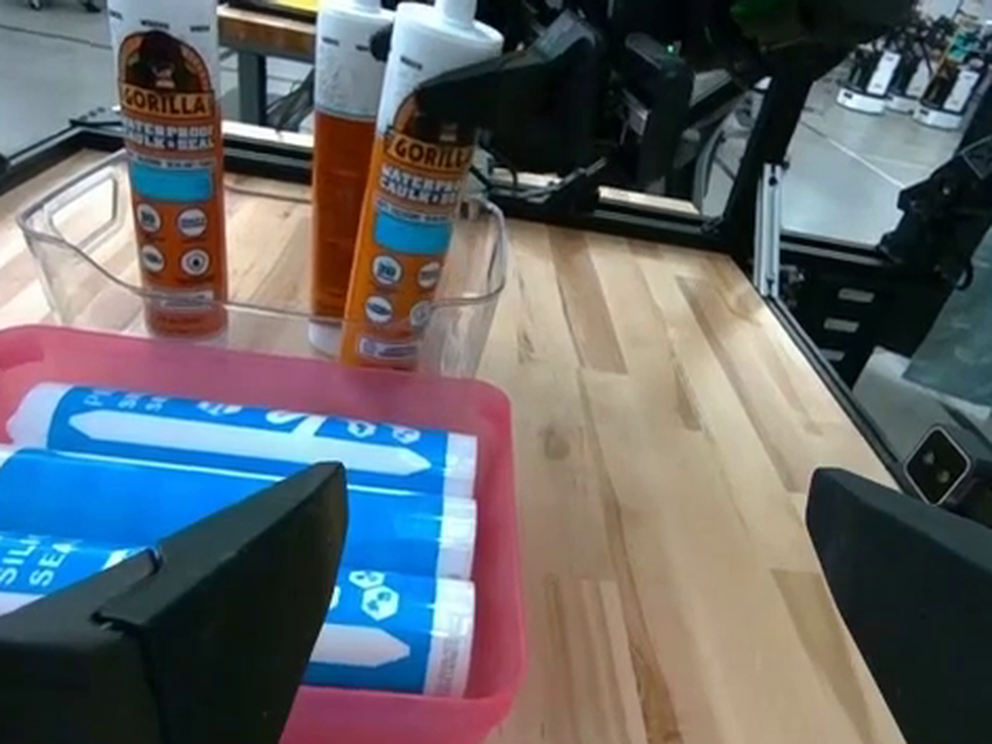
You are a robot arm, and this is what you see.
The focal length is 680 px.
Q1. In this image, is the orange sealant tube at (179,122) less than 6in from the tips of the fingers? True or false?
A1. False.

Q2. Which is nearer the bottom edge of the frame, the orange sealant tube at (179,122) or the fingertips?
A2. The fingertips.

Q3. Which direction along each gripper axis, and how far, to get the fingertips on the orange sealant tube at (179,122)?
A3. Left: 7.8in / up: 2.5in / forward: 11.3in.

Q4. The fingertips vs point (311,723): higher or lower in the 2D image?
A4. Higher.

